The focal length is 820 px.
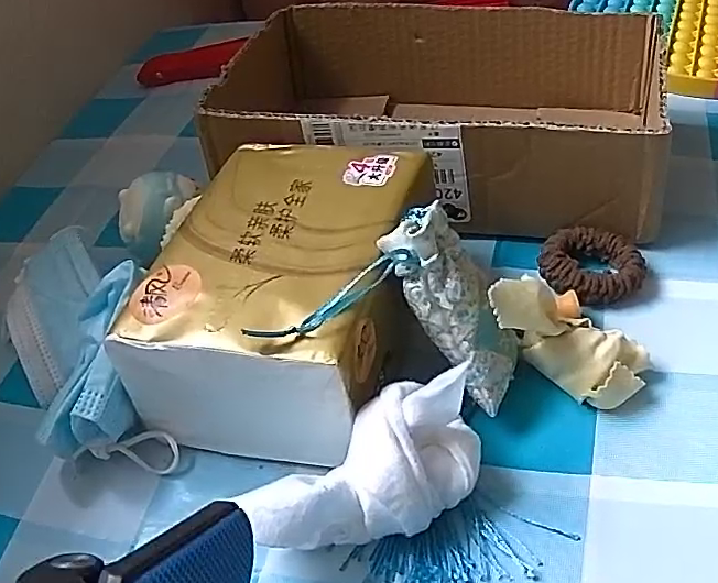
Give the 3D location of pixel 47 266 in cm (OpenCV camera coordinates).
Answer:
(-15.4, -1.3, 38.3)

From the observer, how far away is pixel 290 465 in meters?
0.314

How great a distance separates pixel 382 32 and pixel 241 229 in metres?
0.208

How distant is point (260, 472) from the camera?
1.030 ft

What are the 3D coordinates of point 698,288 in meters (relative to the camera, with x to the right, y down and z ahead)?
(0.155, -0.002, 0.354)

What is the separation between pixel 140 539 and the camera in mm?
298

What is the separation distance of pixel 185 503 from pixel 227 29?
17.91 inches

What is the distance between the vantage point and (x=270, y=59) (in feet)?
1.558

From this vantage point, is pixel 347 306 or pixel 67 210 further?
pixel 67 210

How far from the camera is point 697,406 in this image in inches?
11.93

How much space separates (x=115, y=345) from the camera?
0.971 ft

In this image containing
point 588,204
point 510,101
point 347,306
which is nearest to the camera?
point 347,306

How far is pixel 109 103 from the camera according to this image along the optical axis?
0.588 metres

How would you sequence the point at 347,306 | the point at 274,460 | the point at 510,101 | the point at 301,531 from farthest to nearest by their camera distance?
the point at 510,101 → the point at 274,460 → the point at 347,306 → the point at 301,531

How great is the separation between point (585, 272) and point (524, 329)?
0.224 ft

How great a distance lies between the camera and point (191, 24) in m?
0.737

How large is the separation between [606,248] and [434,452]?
0.491 ft

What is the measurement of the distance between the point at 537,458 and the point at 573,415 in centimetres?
2.5

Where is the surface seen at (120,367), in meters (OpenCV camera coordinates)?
(-0.092, 0.028, 0.303)

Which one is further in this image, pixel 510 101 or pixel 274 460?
pixel 510 101

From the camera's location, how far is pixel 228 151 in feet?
1.314

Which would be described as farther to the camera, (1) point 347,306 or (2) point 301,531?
(1) point 347,306

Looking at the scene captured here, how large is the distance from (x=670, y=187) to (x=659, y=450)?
0.179m
